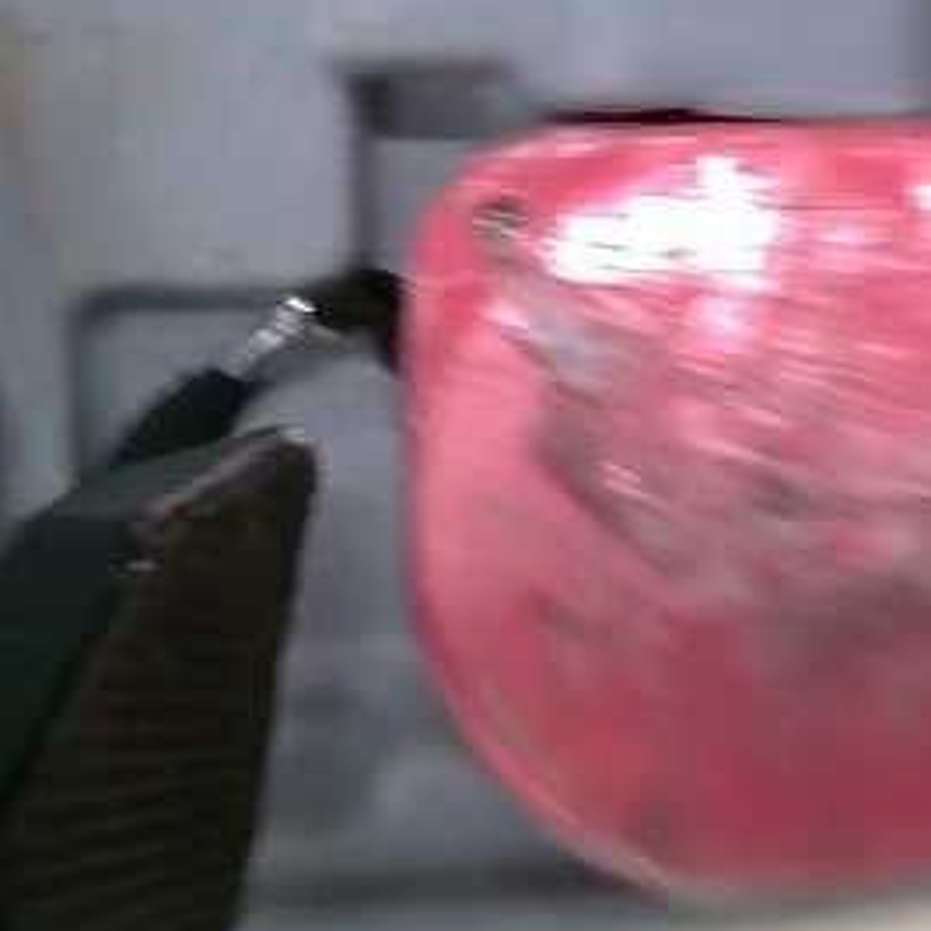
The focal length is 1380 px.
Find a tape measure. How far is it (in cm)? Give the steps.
Location: (775, 568)
Opposite edges: (785, 124), (785, 894)
Apparent span = 894 - 124 = 770 px
Physical span ≈ 5.7 cm
Distance = focal length · physical span / apparent span = 1380 · 5.7 / 770 = 10.2 cm
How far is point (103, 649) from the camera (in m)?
0.065
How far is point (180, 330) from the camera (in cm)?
11.3
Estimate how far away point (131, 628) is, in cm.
6.7
